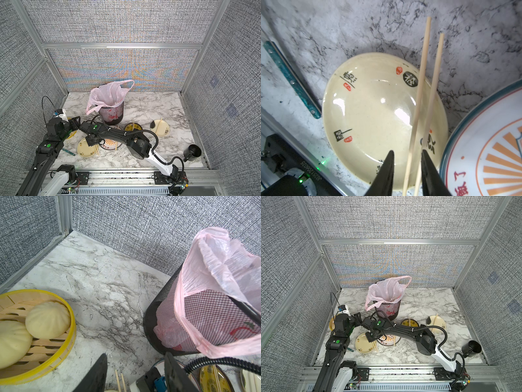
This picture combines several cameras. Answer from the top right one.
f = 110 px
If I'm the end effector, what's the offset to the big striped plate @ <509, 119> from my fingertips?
right: 0.09 metres; up: 0.03 metres; forward: 0.02 metres
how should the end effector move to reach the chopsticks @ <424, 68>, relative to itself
right: 0.02 metres; up: 0.06 metres; forward: 0.05 metres
